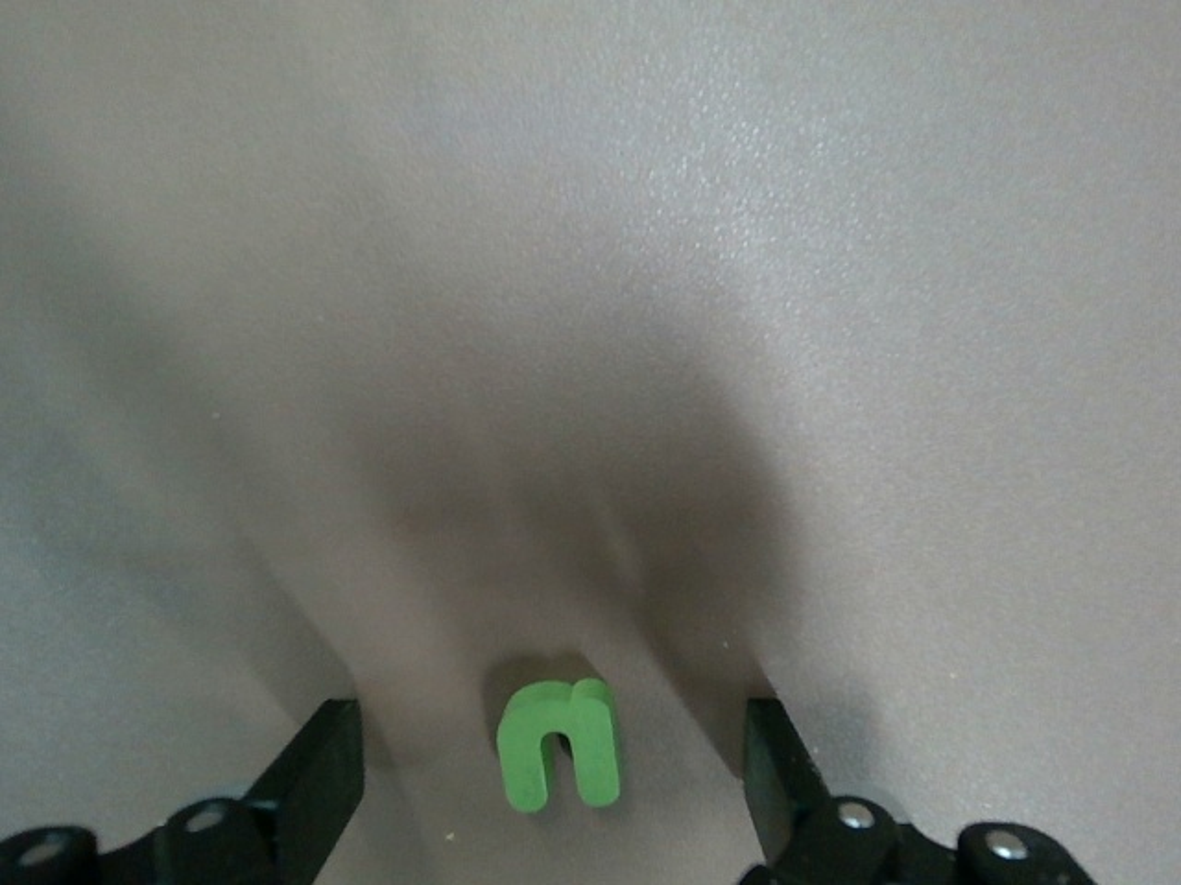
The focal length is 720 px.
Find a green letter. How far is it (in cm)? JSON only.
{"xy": [576, 710], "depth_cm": 14.1}
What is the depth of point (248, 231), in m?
0.132
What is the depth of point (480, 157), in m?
0.128
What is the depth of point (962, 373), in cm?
12.9
